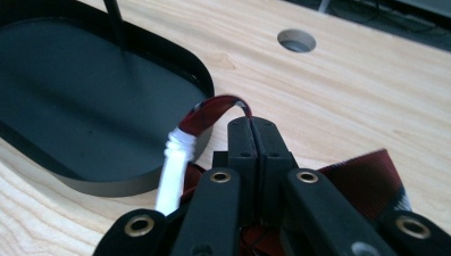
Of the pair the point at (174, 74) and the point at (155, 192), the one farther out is the point at (174, 74).
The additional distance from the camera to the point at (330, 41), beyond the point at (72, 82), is 2.7 inches.
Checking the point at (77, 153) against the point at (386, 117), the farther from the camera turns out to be the point at (386, 117).
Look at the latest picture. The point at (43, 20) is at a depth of 12.0 inches.
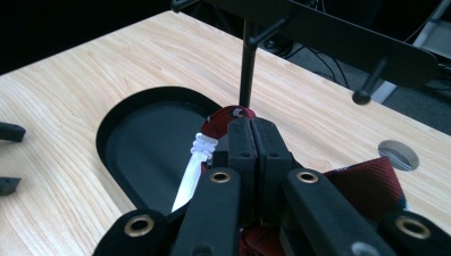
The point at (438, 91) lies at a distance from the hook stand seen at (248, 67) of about 69.2 inches.
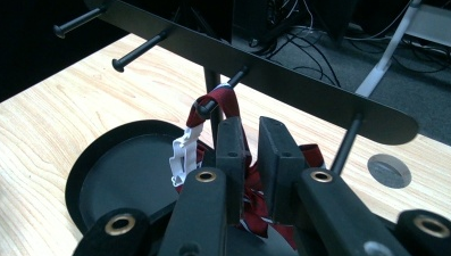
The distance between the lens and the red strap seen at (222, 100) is 4.6 inches.
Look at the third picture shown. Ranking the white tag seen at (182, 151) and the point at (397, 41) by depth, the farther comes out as the point at (397, 41).
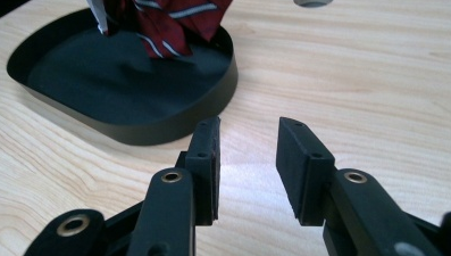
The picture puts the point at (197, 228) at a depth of 6.4 inches.
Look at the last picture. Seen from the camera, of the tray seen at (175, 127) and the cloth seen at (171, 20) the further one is the cloth.
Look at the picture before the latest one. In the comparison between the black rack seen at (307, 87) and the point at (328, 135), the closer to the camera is the black rack seen at (307, 87).
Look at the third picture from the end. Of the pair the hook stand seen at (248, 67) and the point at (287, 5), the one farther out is the hook stand seen at (248, 67).
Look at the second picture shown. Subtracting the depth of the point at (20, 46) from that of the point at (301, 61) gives 36.2 inches.
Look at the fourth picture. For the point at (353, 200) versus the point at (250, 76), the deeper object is the point at (250, 76).
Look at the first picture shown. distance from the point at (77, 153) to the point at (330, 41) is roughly 12.2 inches
